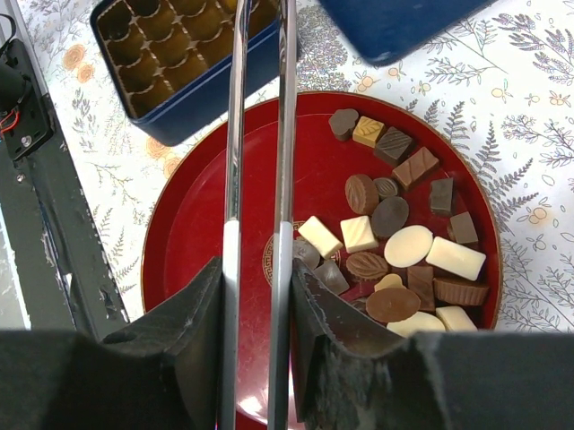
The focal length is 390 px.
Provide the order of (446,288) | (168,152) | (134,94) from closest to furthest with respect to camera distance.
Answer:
(446,288), (134,94), (168,152)

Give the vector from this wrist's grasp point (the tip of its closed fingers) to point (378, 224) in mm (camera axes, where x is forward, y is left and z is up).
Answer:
(163, -83, 13)

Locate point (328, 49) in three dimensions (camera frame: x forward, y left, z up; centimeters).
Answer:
(39.1, -4.1, 16.5)

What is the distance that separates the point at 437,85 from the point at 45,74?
50.5cm

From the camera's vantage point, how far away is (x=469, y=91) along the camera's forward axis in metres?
0.341

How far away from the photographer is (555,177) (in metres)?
0.306

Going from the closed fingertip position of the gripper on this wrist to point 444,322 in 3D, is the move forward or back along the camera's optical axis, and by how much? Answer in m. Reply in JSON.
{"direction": "forward", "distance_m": 0.134}

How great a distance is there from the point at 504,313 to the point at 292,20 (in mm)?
262

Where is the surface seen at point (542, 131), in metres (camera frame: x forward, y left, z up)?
(0.317, -0.199, 0.066)

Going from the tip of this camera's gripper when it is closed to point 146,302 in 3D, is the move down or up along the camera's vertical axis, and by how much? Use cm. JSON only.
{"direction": "down", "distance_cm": 6.2}

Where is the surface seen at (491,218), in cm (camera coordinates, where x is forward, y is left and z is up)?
(28.6, -14.5, -0.2)

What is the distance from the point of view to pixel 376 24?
38.0cm

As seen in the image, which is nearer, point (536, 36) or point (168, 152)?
point (536, 36)

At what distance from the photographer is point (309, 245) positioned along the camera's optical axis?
12.83 inches

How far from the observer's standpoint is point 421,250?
30.2 centimetres

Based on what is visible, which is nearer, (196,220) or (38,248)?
(196,220)

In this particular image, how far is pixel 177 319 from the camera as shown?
8.5cm

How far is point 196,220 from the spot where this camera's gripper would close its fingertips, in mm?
249

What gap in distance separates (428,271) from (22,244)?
45.4cm

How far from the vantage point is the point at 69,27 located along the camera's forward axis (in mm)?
527

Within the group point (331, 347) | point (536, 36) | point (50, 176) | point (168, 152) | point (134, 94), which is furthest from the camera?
point (50, 176)

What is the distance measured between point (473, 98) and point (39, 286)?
486mm

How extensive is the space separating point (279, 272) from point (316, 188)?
24.0 cm

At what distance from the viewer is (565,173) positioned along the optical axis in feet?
0.999

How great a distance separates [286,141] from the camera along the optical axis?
0.421 ft

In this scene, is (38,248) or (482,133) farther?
(38,248)

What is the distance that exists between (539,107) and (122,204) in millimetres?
403
